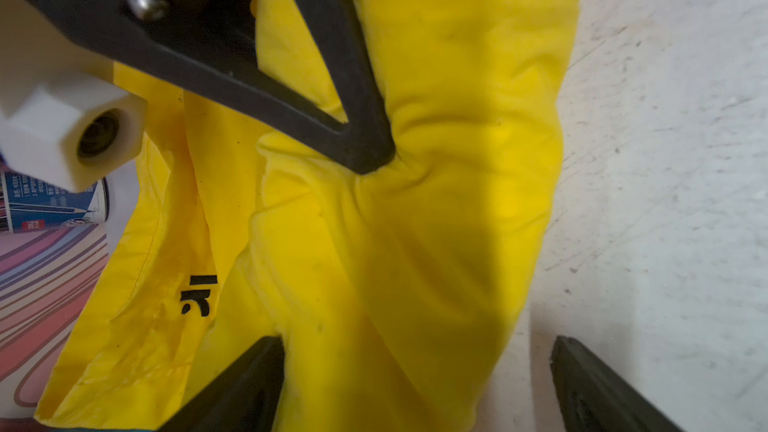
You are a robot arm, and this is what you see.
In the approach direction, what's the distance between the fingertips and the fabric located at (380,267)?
0.6 cm
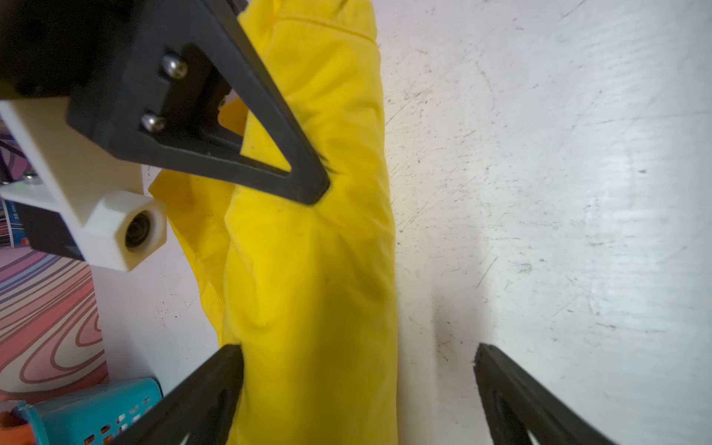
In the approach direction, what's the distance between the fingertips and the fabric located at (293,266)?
1.7 cm
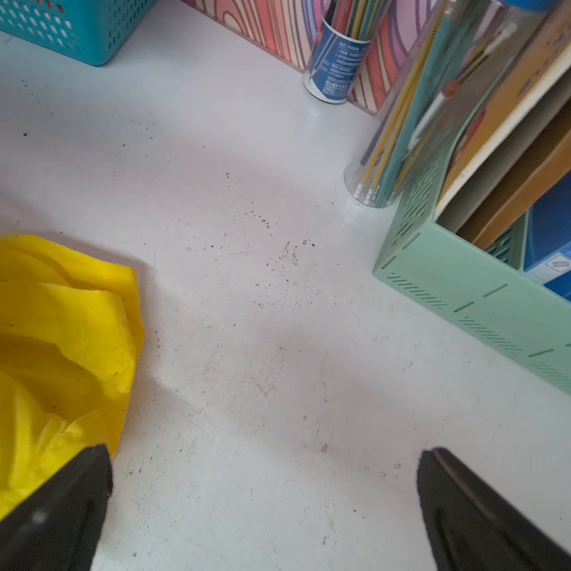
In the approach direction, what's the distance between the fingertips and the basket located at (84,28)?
33.6 cm
